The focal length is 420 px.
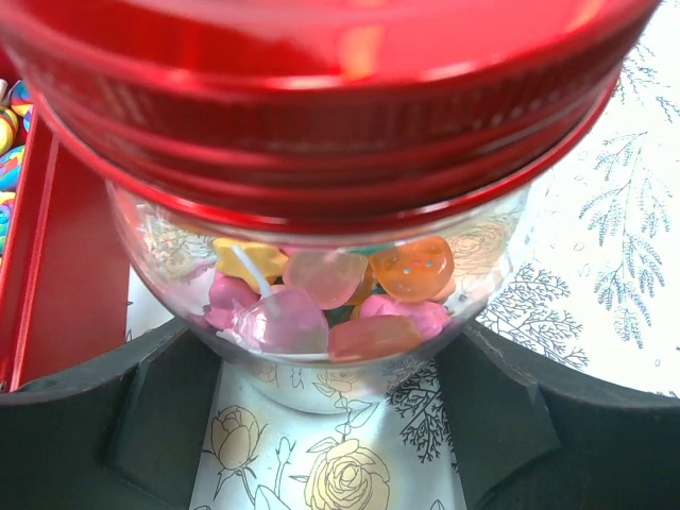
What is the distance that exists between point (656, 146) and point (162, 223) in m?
0.218

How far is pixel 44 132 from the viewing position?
11.7 cm

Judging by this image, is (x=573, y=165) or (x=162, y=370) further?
(x=573, y=165)

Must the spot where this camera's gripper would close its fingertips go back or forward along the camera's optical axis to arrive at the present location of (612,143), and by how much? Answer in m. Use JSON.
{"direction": "forward", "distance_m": 0.038}

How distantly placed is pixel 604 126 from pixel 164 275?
0.679ft

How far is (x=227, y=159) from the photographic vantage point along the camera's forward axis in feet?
0.153

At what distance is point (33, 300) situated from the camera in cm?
10.2

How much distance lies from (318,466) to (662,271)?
151 millimetres

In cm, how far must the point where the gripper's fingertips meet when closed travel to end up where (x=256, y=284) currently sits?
8.4

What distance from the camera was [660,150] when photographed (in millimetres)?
187

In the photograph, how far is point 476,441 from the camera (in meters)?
0.030

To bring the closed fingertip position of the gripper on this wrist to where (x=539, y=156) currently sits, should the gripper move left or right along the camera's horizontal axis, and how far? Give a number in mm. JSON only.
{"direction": "right", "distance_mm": 28}

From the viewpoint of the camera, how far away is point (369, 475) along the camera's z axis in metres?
0.061

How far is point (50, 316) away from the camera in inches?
4.24

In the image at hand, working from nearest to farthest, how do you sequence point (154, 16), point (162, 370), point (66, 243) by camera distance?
point (154, 16), point (162, 370), point (66, 243)

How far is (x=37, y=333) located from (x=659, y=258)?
0.213m

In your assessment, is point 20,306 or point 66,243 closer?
point 20,306

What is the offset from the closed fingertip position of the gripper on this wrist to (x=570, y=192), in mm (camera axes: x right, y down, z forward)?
(103, -46, 27)

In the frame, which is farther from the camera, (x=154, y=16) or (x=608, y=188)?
(x=608, y=188)

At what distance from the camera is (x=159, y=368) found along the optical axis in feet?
0.307

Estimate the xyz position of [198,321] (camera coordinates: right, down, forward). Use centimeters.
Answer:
(-2.4, 1.1, 7.5)

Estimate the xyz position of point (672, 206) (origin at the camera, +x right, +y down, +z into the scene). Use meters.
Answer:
(0.144, -0.022, 0.174)

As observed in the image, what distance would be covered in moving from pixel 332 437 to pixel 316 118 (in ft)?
0.390

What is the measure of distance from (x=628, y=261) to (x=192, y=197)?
175 millimetres

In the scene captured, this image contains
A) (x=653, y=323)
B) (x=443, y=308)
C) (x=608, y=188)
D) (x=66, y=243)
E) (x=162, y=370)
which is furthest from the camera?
(x=608, y=188)

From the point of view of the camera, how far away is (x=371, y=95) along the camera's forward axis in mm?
41

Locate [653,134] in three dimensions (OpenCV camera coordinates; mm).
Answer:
(149, -58, 190)
